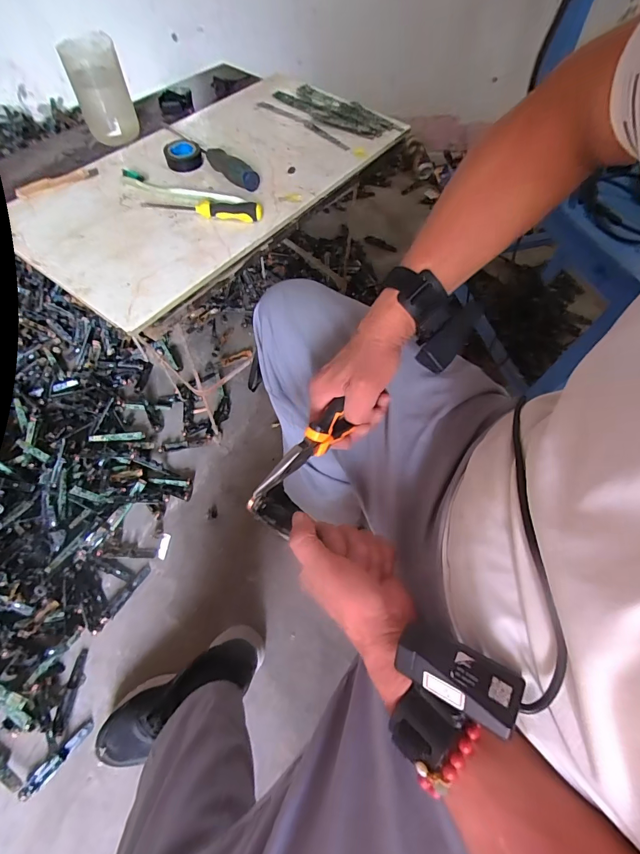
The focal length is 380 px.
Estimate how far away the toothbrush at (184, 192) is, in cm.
52.8
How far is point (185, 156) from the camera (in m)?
0.53
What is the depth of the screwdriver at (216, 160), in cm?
56.3
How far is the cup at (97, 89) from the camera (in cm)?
57.4
